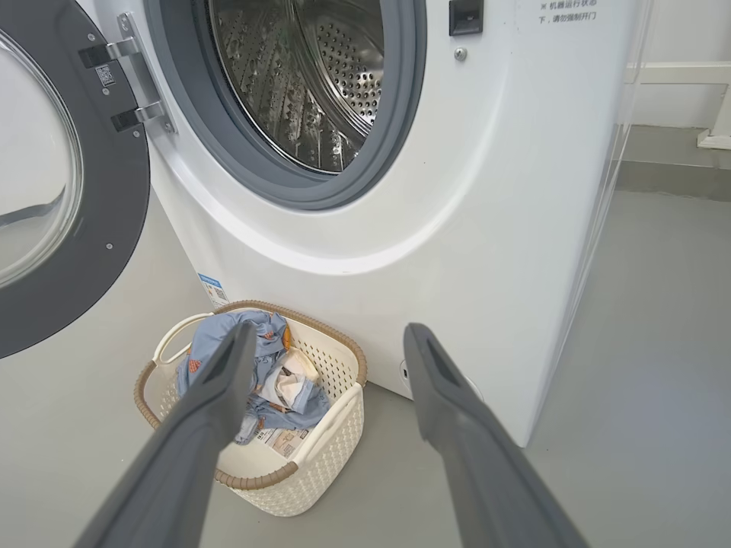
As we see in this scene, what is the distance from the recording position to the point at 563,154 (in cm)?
25.0

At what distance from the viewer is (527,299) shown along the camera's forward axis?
0.329m

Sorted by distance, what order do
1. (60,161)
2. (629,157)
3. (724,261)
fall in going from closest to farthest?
(60,161), (724,261), (629,157)

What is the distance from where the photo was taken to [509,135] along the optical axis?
25.8cm

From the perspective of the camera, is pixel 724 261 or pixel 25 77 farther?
pixel 724 261

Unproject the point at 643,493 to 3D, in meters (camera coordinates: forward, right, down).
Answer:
(0.424, 0.295, 0.234)

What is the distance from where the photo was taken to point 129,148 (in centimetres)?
43.8

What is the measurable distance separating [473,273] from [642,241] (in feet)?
1.911

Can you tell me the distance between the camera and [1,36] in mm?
314

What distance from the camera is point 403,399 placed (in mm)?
547

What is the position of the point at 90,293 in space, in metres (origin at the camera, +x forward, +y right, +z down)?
(0.466, -0.376, 0.027)

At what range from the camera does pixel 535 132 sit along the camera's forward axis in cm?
25.0

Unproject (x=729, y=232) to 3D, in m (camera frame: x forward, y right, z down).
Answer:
(0.735, 0.657, -0.076)

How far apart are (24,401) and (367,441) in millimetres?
658

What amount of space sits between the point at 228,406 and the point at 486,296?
0.306 meters

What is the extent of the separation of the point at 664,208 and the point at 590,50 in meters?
0.768

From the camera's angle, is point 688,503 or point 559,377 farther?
point 559,377

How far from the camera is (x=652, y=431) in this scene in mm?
476

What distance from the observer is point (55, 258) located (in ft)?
1.375

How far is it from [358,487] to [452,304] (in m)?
0.264

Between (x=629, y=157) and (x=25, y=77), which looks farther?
(x=629, y=157)

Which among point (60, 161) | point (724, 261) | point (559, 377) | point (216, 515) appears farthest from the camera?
point (724, 261)

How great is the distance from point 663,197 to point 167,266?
1.154m
